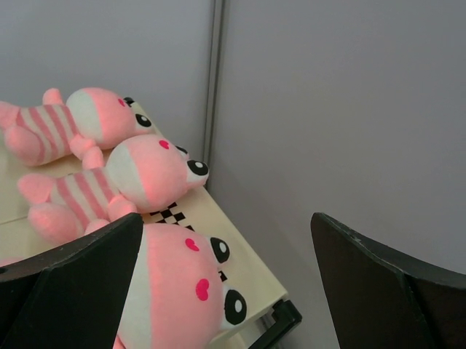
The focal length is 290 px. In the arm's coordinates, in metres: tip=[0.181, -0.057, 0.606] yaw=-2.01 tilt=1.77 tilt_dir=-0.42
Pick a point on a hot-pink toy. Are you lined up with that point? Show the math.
Hot-pink toy: pixel (96, 119)
Spot straight below the gripper: (213, 311)
Offset right in the image: about -0.174 m
Offset up in the image: about 0.250 m
Image right, in the arm's axes = (cos(yaw), sin(yaw)) = (cos(-2.01), sin(-2.01)) = (-0.425, -0.905)
Image up, in the arm's axes = (-sin(yaw), cos(yaw)) = (0.905, -0.425)
Move = offset right * image right + offset up * image up = -0.174 * (-0.425, -0.905) + 0.250 * (0.905, -0.425) = (0.300, 0.051) m
Target = tip + move = (0.181, -0.057) + (0.300, 0.051) = (0.481, -0.006) m
Distance to move = sqrt(0.300^2 + 0.051^2) = 0.304 m
Lined up (within 0.02 m)? 0.304 >= 0.02, so no
